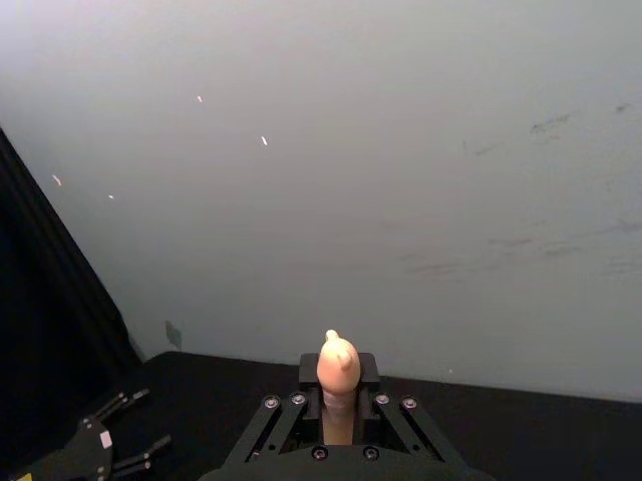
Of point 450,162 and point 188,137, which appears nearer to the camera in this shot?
point 450,162

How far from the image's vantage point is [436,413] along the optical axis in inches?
17.94

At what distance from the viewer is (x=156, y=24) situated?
0.51 metres

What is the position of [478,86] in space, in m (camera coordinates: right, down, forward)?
(0.139, -0.134, 0.341)

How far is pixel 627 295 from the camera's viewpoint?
351mm

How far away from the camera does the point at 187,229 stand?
671mm

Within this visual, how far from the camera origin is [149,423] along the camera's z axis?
0.66 meters

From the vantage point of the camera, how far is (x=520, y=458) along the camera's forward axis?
371mm

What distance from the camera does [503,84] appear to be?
1.085 ft

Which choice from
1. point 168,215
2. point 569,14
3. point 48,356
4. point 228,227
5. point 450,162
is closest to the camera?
point 569,14

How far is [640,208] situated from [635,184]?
0.02 meters

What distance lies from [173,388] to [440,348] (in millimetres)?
520

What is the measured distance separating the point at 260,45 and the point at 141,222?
442 millimetres

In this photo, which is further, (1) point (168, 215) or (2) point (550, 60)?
(1) point (168, 215)

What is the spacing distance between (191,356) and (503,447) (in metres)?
0.65

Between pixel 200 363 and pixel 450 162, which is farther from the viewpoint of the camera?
pixel 200 363

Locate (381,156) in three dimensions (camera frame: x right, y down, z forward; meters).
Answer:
(0.067, -0.089, 0.420)

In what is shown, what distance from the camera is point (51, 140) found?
2.580ft

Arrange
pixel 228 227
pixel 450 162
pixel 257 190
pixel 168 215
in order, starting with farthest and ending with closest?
pixel 168 215
pixel 228 227
pixel 257 190
pixel 450 162

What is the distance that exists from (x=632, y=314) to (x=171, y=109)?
59.5 centimetres

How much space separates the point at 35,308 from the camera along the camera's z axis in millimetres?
893

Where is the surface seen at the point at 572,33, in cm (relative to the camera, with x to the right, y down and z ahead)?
(18.9, -15.5, 29.2)

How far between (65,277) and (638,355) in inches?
41.16
